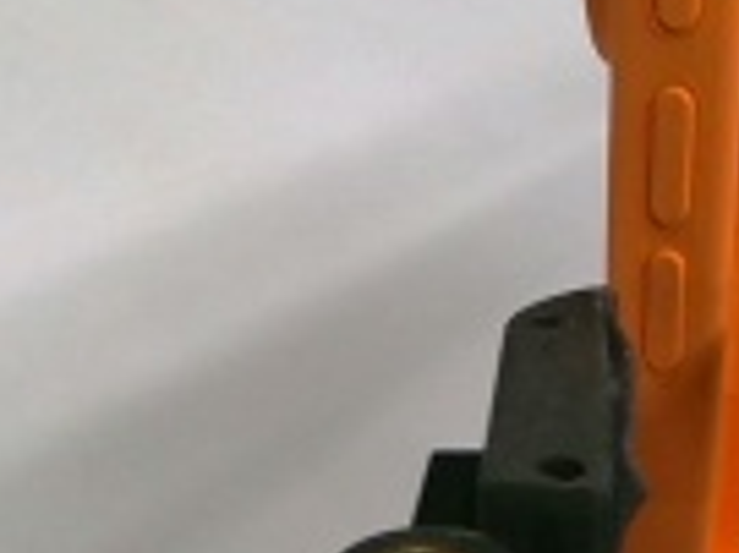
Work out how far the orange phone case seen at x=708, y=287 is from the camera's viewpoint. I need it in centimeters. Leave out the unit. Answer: 10.5
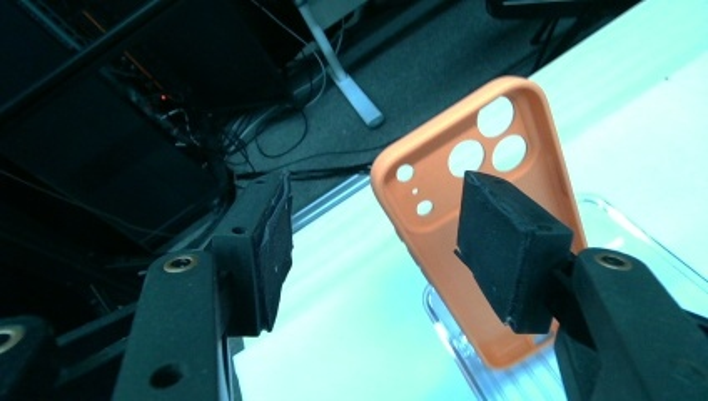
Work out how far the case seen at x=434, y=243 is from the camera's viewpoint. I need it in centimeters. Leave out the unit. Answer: 16.2
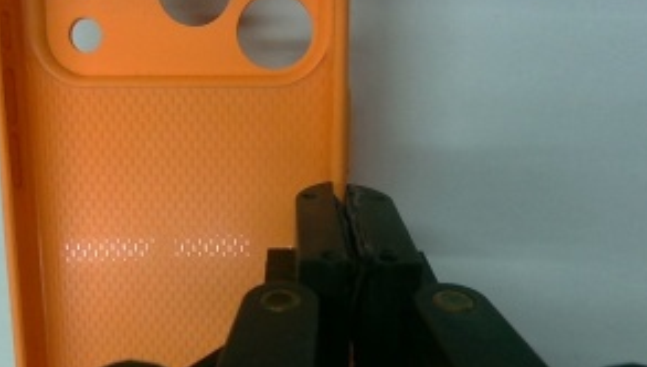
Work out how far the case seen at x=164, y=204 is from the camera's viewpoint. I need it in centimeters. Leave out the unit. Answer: 9.3
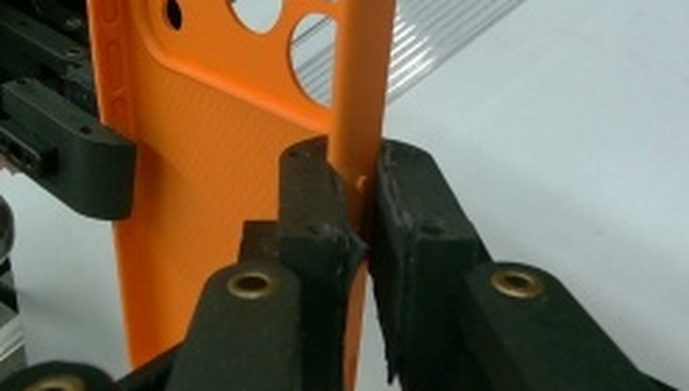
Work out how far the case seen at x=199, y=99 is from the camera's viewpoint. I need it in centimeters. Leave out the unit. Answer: 11.5
